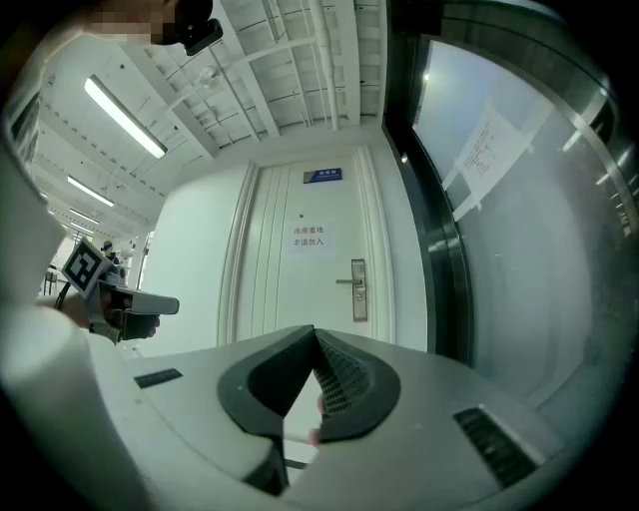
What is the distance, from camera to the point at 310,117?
121.6cm

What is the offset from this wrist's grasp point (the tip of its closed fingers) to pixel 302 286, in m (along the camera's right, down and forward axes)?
(-0.088, 0.135, 0.741)

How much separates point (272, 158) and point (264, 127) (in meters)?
0.558

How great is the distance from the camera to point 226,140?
4.577ft

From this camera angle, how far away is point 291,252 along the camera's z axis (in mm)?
922

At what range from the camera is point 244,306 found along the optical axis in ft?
2.842

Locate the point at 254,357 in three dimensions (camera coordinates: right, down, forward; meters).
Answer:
(-0.032, 0.051, 0.062)

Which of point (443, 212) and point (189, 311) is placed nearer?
point (443, 212)

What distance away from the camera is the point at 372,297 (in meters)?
0.737

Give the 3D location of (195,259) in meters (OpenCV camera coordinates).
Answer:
(-0.972, 0.046, 0.992)

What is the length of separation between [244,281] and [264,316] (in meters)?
0.265

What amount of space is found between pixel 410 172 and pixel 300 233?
84.5cm

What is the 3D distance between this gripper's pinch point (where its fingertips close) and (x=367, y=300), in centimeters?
73.3

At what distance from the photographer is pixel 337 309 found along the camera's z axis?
2.555 ft

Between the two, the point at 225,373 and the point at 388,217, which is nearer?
the point at 225,373

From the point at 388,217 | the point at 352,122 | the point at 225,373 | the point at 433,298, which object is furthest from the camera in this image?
the point at 352,122

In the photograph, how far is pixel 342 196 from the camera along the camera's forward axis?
3.222 ft

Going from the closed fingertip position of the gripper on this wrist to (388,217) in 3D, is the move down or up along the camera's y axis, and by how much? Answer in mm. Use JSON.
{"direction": "up", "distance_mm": 278}

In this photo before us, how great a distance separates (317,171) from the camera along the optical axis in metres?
1.083

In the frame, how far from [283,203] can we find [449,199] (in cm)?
104.6

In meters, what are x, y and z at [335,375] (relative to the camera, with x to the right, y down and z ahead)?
(0.010, 0.073, 0.075)

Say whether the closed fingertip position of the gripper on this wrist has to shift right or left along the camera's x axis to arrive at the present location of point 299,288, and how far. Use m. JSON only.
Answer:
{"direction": "left", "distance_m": 0.105}

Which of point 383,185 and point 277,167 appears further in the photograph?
point 277,167

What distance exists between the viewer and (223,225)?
103.4cm

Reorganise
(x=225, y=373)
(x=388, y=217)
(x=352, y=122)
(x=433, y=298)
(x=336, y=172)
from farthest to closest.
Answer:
(x=352, y=122)
(x=336, y=172)
(x=388, y=217)
(x=433, y=298)
(x=225, y=373)

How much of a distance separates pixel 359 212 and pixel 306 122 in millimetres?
1213

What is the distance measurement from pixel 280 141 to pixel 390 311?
1682 mm
